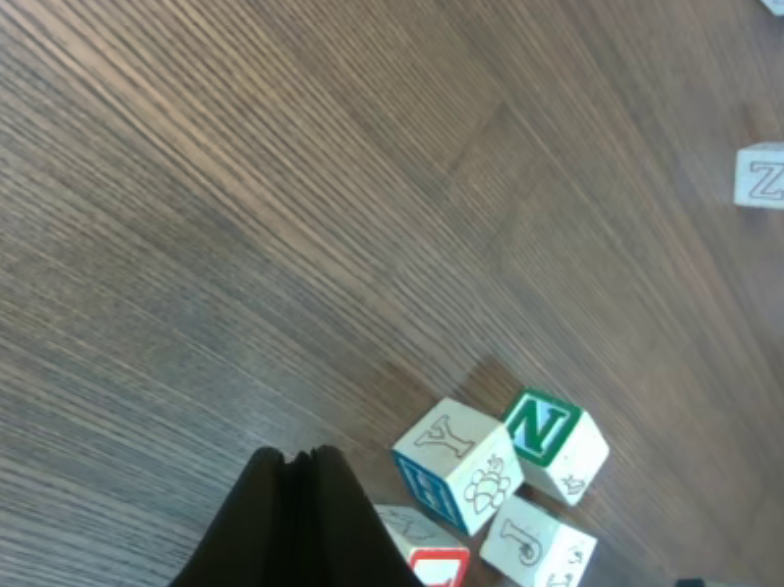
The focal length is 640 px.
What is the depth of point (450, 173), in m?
0.229
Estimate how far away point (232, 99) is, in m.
0.180
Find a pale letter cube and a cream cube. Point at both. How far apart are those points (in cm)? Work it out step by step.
Pale letter cube: at (560, 446), depth: about 24.1 cm
Cream cube: at (454, 450), depth: about 21.8 cm
Offset across the image: about 4.6 cm
Depth offset = 24.1 - 21.8 = 2.3 cm
Distance = sqrt(offset across the image^2 + depth offset^2) = sqrt(4.6^2 + 2.3^2) = 5.1 cm
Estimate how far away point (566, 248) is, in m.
0.270
